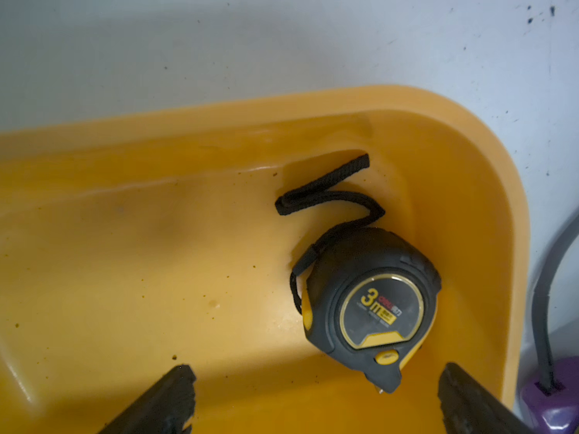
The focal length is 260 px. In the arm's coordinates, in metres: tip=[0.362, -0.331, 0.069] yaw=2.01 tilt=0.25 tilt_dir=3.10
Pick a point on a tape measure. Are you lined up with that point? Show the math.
Tape measure: at (372, 310)
Going straight down, the gripper lands at: (311, 334)
Error right in the picture ~ 0.027 m
Error up in the picture ~ 0.011 m
Picture right, in the arm's axes = (cos(yaw), sin(yaw)) = (cos(2.01), sin(2.01)) = (-0.425, 0.905)
Picture up, in the arm's axes = (-sin(yaw), cos(yaw)) = (-0.905, -0.425)
Move = error right * picture right + error up * picture up = 0.027 * (-0.425, 0.905) + 0.011 * (-0.905, -0.425) = (-0.021, 0.020) m
New position = tip + move = (0.362, -0.331) + (-0.021, 0.020) = (0.341, -0.311) m
Length of the move = sqrt((-0.021)**2 + 0.020**2) = 0.029 m
Lined up (within 0.02 m)? 0.029 >= 0.02, so no
